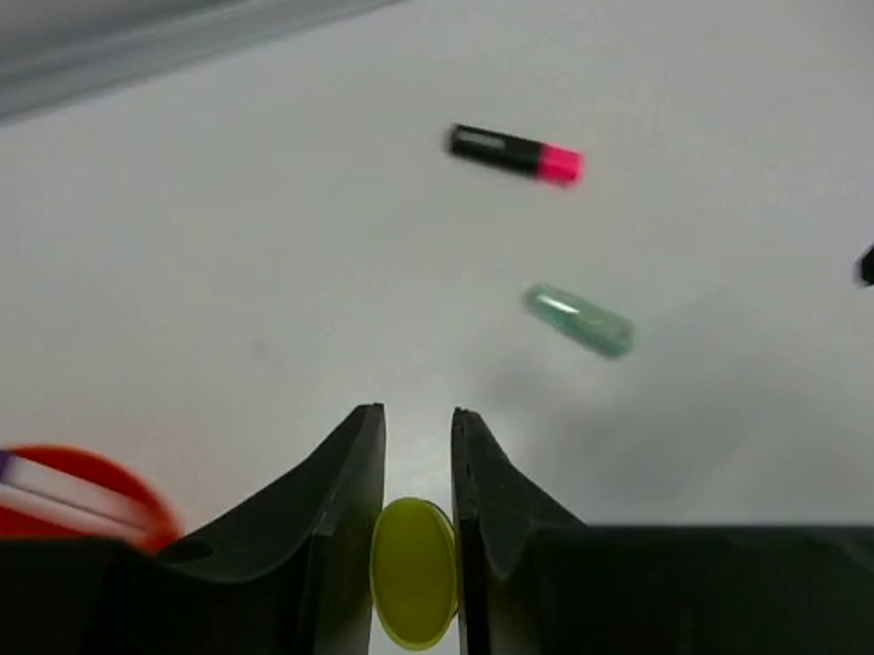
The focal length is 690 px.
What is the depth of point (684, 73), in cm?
62.4
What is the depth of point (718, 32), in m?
0.650
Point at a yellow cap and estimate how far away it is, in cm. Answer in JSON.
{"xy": [416, 597], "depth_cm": 4.5}
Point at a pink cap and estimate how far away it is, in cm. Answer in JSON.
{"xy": [562, 166], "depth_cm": 54.0}
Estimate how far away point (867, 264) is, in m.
0.336
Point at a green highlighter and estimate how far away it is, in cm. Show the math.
Position in the image: (573, 316)
Opposite edges: (525, 292), (632, 346)
Apparent size = √((632 − 525)² + (346 − 292)²) = 120 px
True size ≈ 9.0 cm
Depth = focal length × true size / apparent size = 690 × 9.0 / 120 = 51.8 cm
